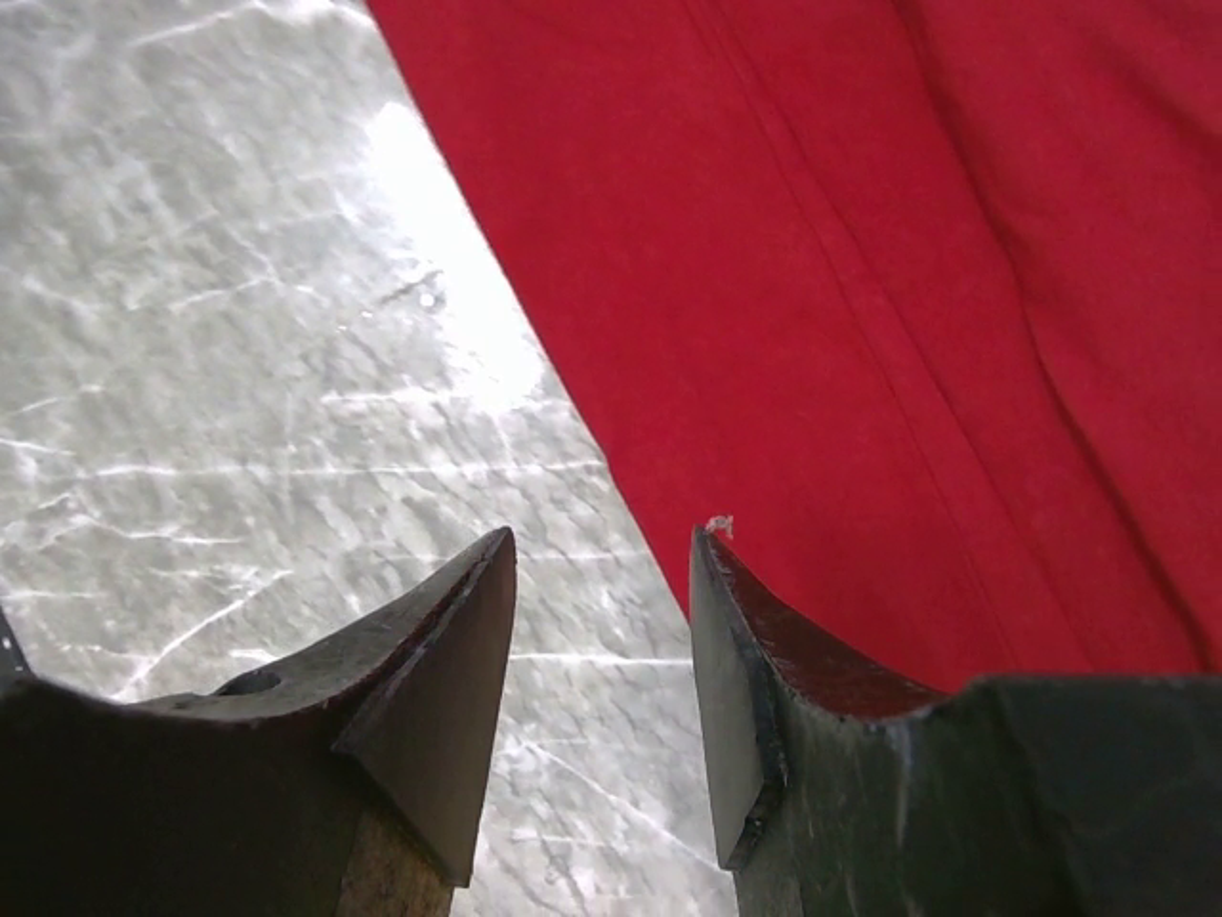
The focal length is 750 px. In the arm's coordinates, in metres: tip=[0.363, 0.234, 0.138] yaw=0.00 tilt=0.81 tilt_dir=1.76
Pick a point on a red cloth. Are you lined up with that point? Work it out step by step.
Red cloth: pixel (863, 266)
Where the gripper would land if it went straight down: (681, 479)
Error right in the image ≈ 0.061 m
Error up in the image ≈ 0.072 m
Image right, in the arm's axes = (cos(yaw), sin(yaw)) = (cos(0.00), sin(0.00)) = (1.000, 0.000)
Image up, in the arm's axes = (-sin(yaw), cos(yaw)) = (0.000, 1.000)
Move = error right · image right + error up · image up = 0.061 · (1.000, 0.000) + 0.072 · (0.000, 1.000) = (0.061, 0.072) m
Target = tip + move = (0.363, 0.234) + (0.061, 0.072) = (0.424, 0.306) m
Distance to move = √(0.061² + 0.072²) = 0.094 m
Lined up (within 0.02 m)? 0.094 ≥ 0.02, so no
